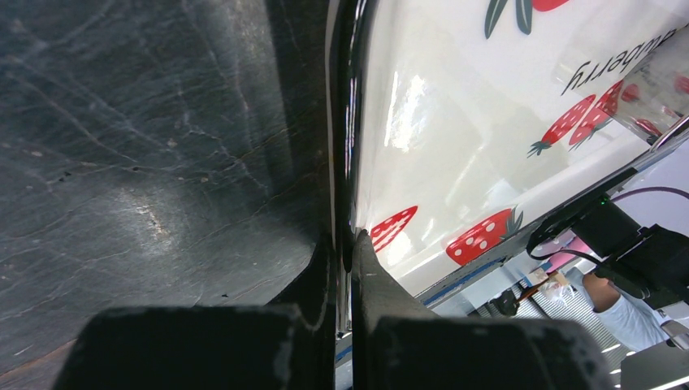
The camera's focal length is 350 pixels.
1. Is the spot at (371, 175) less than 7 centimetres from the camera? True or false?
False
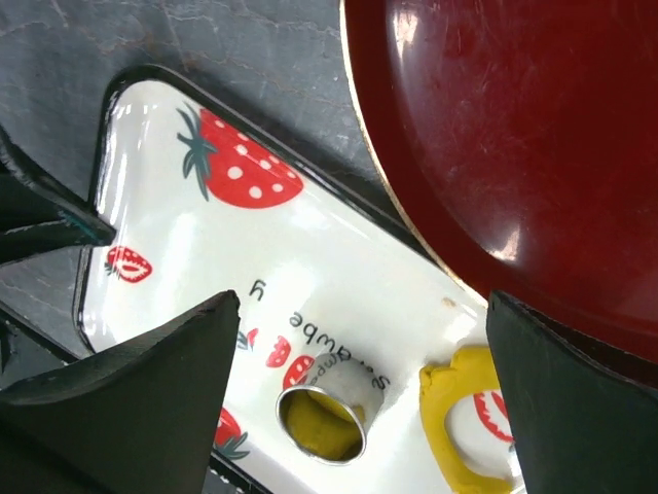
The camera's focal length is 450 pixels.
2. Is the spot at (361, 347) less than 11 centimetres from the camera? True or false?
False
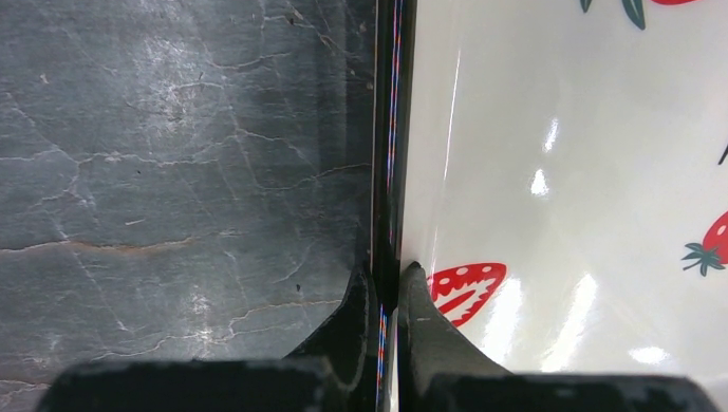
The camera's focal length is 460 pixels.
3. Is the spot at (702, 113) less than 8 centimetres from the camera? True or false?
False
